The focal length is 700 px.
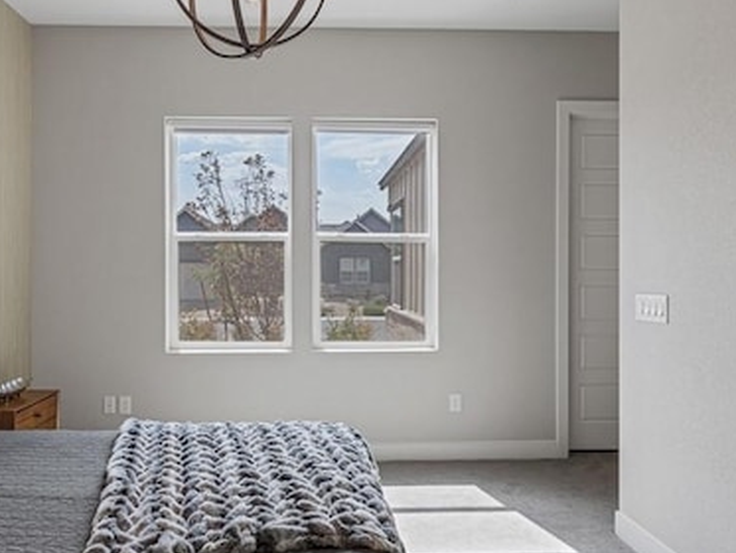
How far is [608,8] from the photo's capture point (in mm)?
4251

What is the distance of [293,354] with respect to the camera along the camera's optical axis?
177 inches

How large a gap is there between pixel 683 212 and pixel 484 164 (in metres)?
1.94

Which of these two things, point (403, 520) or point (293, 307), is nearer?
point (403, 520)

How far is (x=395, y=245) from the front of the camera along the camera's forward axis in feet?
15.4

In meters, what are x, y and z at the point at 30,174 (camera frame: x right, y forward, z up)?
(-2.12, 4.27, 0.64)

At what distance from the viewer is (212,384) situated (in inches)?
175

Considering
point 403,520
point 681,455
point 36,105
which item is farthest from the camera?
point 36,105

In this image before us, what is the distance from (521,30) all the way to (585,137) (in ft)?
2.66

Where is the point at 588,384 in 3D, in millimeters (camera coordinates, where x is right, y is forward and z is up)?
(1456, 4785, -713)

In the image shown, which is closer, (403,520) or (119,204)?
(403,520)

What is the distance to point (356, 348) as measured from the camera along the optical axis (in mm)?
4578

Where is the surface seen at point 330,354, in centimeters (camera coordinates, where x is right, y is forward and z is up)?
(-25, 452, -50)

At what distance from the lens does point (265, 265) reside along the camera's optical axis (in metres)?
4.55

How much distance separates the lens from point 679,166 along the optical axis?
2.81 m

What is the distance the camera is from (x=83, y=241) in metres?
4.33

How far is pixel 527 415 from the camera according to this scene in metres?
4.68

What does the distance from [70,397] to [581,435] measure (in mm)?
3337

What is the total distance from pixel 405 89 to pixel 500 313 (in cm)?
156

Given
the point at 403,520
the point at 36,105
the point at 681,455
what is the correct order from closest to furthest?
the point at 681,455 < the point at 403,520 < the point at 36,105

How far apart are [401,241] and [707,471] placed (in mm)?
2443

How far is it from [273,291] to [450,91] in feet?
5.66
